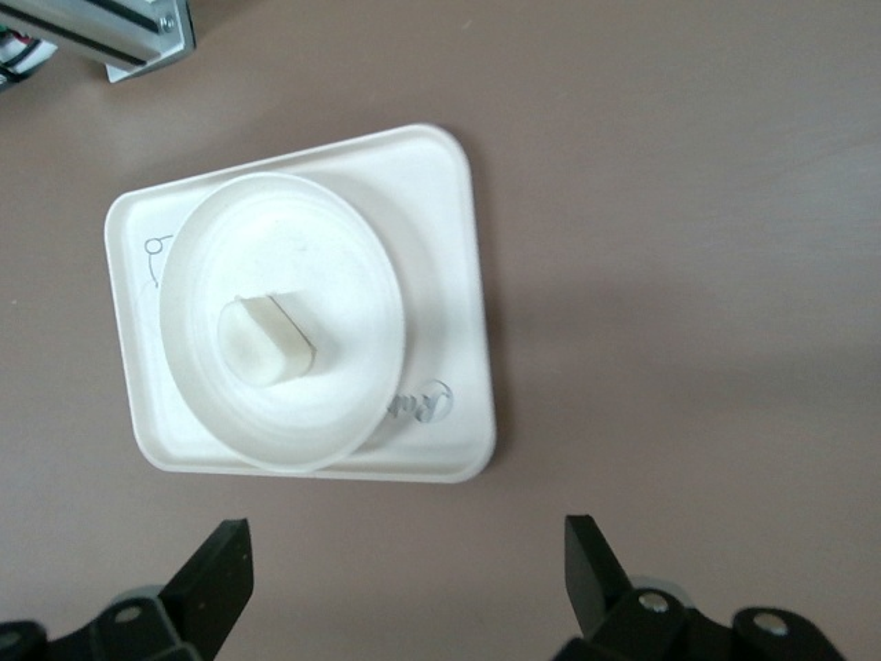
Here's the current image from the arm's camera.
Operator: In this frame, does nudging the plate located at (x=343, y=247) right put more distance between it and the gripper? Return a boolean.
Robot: False
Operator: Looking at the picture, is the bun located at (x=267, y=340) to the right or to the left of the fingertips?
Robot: left
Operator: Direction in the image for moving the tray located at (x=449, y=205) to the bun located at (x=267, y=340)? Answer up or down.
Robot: down
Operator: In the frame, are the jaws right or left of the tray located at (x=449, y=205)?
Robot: left
